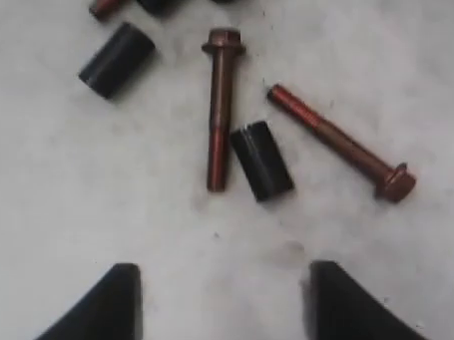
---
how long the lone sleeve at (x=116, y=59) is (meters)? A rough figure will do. 0.03
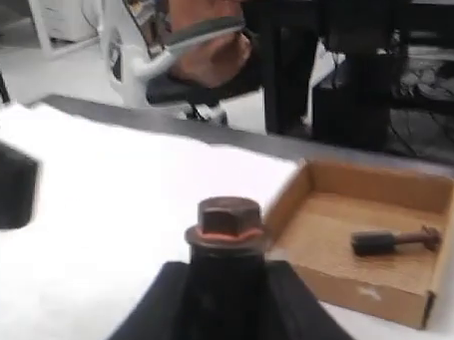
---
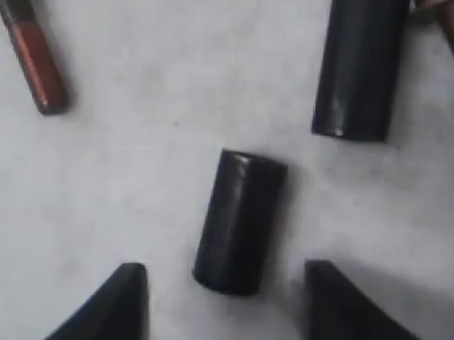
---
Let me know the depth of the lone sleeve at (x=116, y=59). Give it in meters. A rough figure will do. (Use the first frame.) 0.21
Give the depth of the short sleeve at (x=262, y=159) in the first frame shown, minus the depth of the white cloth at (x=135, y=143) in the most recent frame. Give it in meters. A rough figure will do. 0.07
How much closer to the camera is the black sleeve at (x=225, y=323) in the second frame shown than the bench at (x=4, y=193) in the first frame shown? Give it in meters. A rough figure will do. 0.11
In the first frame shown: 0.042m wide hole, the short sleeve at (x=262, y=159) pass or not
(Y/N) Y
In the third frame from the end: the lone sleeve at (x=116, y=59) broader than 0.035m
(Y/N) N
